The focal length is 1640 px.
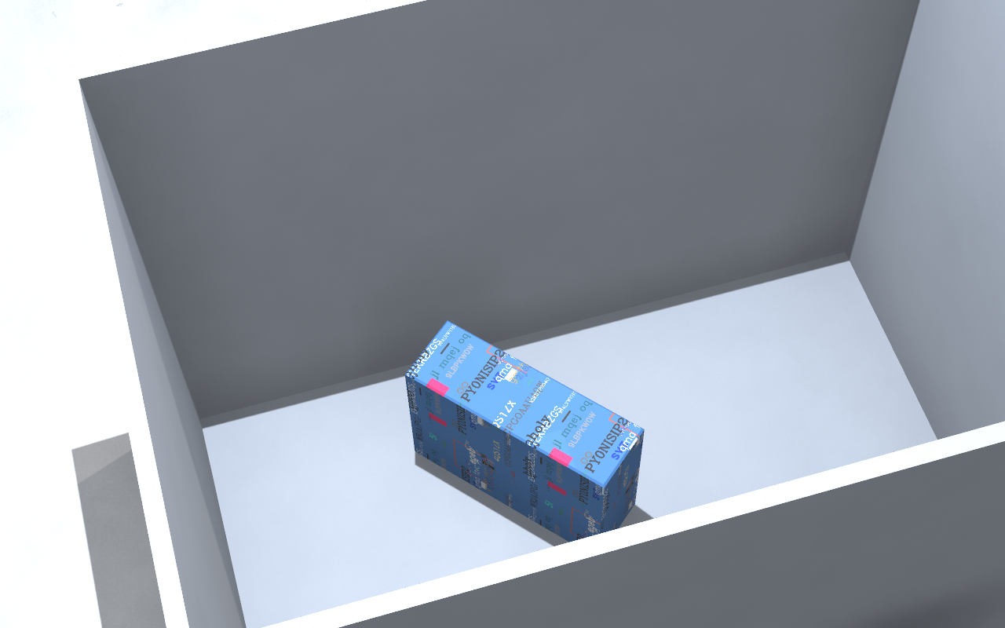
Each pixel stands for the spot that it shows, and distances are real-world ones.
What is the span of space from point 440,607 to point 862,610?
0.538 feet

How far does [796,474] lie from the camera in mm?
665

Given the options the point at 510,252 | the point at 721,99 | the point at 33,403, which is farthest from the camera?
the point at 33,403

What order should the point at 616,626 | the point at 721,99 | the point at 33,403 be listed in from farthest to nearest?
the point at 33,403 → the point at 721,99 → the point at 616,626

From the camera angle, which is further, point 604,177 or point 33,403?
point 33,403

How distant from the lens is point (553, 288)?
0.677 meters

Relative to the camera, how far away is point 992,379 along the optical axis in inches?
23.86

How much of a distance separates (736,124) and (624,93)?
58 millimetres

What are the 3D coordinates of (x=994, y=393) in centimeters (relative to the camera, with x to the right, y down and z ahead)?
(18.3, 3.0, 60.7)

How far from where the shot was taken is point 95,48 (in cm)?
79.6

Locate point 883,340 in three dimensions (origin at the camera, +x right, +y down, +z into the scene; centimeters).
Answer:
(16.3, 1.1, 69.8)

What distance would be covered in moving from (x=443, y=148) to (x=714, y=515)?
20.9 cm

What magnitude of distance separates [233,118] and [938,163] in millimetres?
259

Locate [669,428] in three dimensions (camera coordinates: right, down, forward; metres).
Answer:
(0.069, 0.047, 0.677)

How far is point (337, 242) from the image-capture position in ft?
1.993

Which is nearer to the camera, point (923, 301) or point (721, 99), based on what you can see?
point (721, 99)

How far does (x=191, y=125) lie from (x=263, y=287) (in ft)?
0.333

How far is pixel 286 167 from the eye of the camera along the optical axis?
56.3cm

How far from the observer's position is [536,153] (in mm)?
597

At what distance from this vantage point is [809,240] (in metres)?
0.705

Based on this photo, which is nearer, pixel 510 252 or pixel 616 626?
pixel 616 626

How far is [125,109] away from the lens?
1.692ft

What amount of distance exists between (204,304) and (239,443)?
3.29 inches
